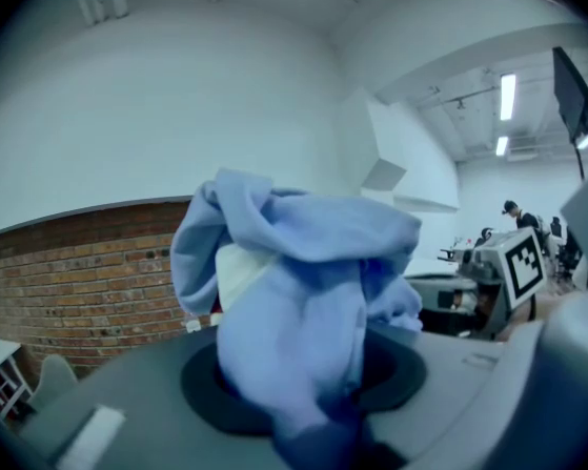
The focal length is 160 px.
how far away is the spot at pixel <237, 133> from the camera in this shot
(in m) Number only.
0.627
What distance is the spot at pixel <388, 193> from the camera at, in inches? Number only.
43.4
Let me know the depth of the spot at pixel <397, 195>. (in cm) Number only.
127.5
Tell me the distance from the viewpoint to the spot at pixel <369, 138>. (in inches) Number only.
31.6
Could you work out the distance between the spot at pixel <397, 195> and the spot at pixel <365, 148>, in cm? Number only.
68.7
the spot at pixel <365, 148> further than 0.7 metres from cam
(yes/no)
Yes
